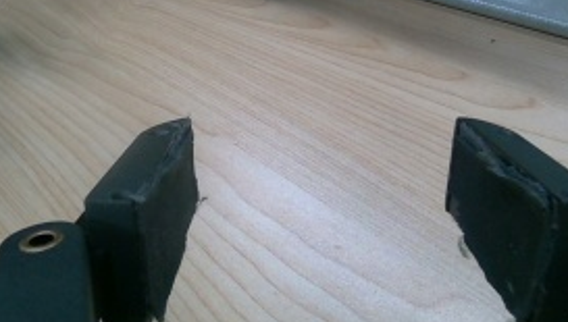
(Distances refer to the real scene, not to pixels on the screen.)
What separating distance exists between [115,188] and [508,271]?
0.068 meters

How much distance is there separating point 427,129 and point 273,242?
0.284 ft

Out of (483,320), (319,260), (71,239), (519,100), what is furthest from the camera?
(519,100)

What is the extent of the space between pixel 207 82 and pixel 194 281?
0.376 ft

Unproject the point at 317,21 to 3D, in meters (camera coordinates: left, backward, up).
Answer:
(-0.020, -0.264, 0.083)

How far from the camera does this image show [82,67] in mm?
289

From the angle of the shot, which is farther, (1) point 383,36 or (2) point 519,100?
(1) point 383,36

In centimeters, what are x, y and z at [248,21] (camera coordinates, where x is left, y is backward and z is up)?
(2.2, -27.7, 8.7)

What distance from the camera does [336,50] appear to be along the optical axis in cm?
24.8

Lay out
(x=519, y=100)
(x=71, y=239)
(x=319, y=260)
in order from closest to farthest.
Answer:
(x=71, y=239), (x=319, y=260), (x=519, y=100)

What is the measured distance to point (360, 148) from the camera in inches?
8.25

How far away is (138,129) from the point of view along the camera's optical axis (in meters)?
0.247

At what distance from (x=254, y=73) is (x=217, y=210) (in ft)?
0.279

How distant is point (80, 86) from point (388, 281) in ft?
0.712

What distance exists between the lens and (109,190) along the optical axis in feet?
0.235

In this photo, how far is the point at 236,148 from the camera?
0.225 m

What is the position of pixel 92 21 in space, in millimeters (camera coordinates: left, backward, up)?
(137, -316, 100)

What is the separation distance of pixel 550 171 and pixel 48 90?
11.32 inches

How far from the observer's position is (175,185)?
8.5 centimetres

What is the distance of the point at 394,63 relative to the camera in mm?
233

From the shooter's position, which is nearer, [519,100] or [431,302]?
[431,302]

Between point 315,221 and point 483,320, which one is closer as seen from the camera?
point 483,320

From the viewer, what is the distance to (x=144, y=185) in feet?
0.240
